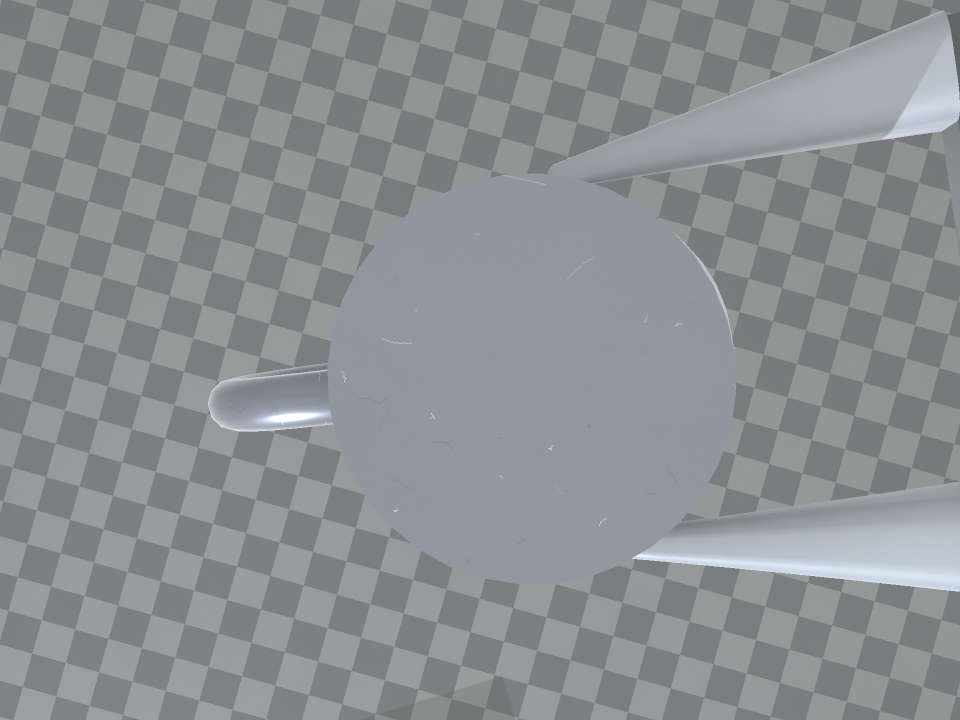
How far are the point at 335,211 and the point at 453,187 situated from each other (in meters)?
0.039

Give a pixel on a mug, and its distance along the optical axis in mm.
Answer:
(519,379), 253 mm

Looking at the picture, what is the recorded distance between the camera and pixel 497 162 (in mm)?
509

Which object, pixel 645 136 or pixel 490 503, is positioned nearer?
pixel 490 503

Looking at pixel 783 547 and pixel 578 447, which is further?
pixel 783 547

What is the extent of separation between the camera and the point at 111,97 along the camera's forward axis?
509mm

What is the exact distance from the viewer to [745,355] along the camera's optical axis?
1.668ft

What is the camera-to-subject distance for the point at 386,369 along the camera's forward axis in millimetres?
257

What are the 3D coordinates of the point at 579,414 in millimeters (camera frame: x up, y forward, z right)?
(-9, 252, 16)

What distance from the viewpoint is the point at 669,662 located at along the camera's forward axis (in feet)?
1.665

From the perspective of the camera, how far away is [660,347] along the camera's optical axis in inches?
9.82

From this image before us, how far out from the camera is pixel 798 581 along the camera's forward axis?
508 millimetres

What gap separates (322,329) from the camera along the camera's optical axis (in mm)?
508

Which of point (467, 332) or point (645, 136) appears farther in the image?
point (645, 136)

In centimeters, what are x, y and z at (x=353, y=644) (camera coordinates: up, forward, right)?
(-9.3, 50.7, -4.1)

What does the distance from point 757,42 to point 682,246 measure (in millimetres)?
281

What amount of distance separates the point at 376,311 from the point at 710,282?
0.179 ft

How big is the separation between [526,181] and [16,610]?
12.62 inches
